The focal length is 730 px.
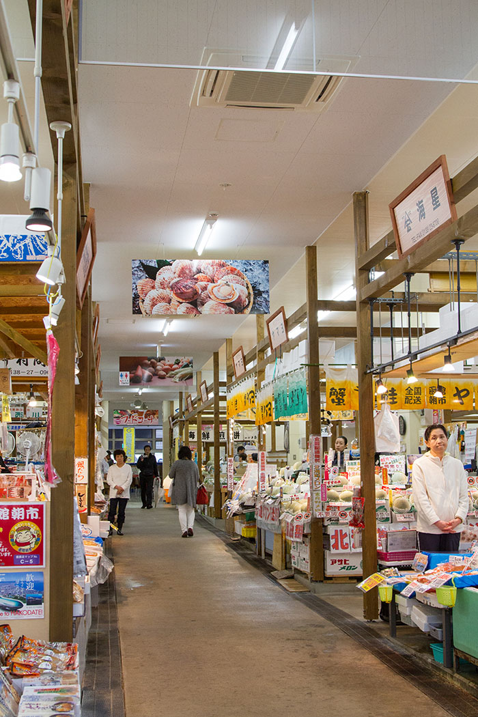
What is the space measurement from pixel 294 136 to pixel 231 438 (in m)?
10.0

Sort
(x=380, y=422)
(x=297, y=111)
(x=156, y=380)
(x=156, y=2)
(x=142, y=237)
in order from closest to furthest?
(x=156, y=2)
(x=297, y=111)
(x=380, y=422)
(x=142, y=237)
(x=156, y=380)

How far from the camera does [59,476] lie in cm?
392

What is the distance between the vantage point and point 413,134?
21.0ft

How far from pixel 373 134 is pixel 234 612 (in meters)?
4.89

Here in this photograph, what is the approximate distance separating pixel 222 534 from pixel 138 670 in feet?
30.8

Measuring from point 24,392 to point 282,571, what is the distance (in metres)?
4.84

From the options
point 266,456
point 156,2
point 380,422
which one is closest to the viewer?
point 156,2

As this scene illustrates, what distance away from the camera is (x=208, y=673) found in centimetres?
545

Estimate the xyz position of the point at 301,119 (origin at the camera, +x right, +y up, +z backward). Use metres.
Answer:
(0.52, 1.98, -6.01)

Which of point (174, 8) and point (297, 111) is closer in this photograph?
point (174, 8)

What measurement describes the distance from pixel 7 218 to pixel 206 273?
13.6 ft

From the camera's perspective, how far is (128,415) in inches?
1430

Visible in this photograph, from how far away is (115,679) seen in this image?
5.34 m

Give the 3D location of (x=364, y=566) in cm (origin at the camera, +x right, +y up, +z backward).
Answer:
(123, -204, -712)

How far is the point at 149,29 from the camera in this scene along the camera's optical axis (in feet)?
14.0

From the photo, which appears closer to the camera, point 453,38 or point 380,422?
point 453,38

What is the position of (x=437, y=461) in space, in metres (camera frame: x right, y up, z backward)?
(1.81, -0.94, -6.63)

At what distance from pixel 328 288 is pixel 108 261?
13.0 ft

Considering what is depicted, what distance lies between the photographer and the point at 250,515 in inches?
503

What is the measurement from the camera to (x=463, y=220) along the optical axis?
514 cm

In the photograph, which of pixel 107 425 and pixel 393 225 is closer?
pixel 393 225

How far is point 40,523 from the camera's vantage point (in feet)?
13.2
